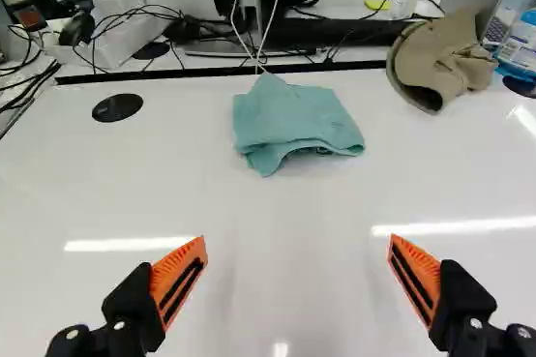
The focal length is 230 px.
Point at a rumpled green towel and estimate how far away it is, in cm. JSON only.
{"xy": [293, 122], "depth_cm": 33.8}
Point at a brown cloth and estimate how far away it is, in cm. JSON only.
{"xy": [440, 60], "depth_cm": 47.2}
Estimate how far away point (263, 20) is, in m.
0.511
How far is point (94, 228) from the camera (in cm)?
28.4
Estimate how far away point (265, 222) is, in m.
0.291
